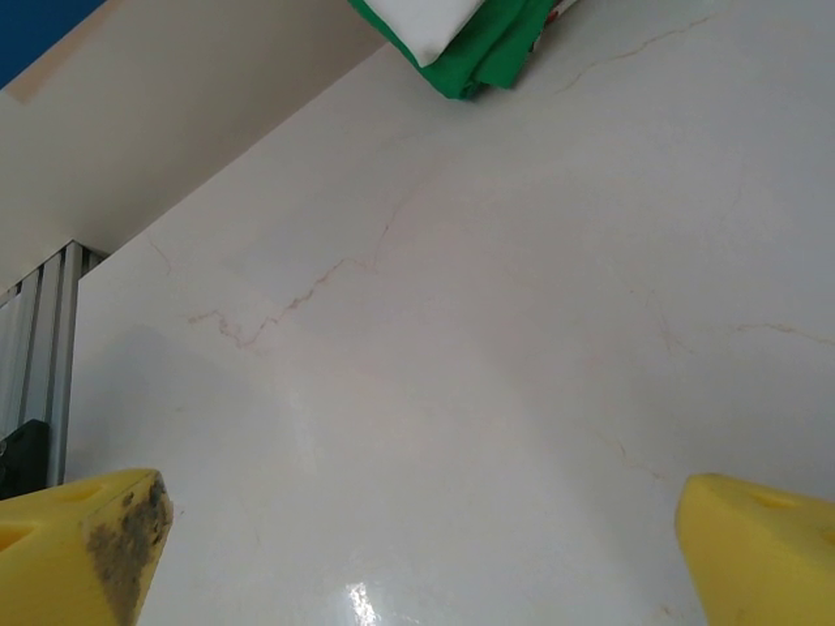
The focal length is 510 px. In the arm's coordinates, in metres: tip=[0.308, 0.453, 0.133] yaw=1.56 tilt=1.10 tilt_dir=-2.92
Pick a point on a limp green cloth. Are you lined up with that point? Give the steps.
Limp green cloth: pixel (488, 52)
Going straight down, the gripper lands at: (556, 571)
Offset right in the picture ≈ 0.007 m (measured parallel to the ground, though from here the point appears left of the landing spot)
Offset up in the picture ≈ 0.273 m
Picture right, in the arm's axes = (cos(yaw), sin(yaw)) = (cos(1.56), sin(1.56)) = (0.011, 1.000)
Picture up, in the arm's axes = (-sin(yaw), cos(yaw)) = (-1.000, 0.011)
Move = offset right * picture right + offset up * picture up = 0.007 * (0.011, 1.000) + 0.273 * (-1.000, 0.011) = (-0.273, 0.010) m
Goal = tip + move = (0.308, 0.453) + (-0.273, 0.010) = (0.035, 0.463) m
Length of the move = sqrt((-0.273)^2 + 0.010^2) = 0.273 m
Lined up (within 0.02 m)? 0.273 >= 0.02, so no
